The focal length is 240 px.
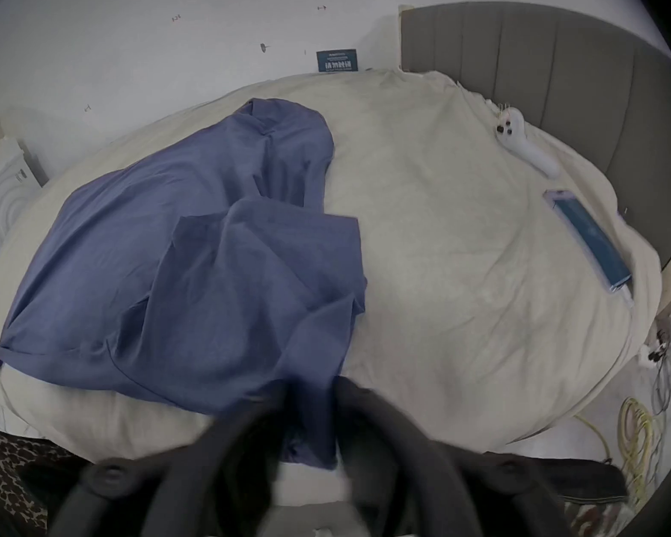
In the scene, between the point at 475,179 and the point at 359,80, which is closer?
the point at 475,179

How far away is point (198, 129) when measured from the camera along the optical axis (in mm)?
435

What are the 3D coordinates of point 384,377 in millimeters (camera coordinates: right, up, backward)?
(31, -66, -138)

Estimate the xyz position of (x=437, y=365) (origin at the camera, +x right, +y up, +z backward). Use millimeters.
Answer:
(66, -61, -139)

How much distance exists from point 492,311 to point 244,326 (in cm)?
18.0

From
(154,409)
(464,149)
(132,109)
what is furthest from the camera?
(132,109)

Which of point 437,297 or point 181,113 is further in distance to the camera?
point 181,113

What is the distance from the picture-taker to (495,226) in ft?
0.664

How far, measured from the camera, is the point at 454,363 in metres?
0.138

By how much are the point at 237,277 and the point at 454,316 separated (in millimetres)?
161

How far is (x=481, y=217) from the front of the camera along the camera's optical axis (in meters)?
0.210

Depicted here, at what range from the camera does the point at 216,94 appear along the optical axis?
0.839 meters

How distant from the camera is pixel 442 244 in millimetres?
193

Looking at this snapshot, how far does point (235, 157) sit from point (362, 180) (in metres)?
0.176

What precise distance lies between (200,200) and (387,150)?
9.37 inches

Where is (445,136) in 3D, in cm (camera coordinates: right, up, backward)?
(16.8, 19.6, -30.8)

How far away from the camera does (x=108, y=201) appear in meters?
0.254

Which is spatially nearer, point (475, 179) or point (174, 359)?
point (174, 359)

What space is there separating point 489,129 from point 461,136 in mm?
92

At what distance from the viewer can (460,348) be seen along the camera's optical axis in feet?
0.471

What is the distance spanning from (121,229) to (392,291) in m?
0.315

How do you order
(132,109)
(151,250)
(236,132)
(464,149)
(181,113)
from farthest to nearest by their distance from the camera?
1. (132,109)
2. (181,113)
3. (236,132)
4. (464,149)
5. (151,250)

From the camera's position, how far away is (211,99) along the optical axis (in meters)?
0.845
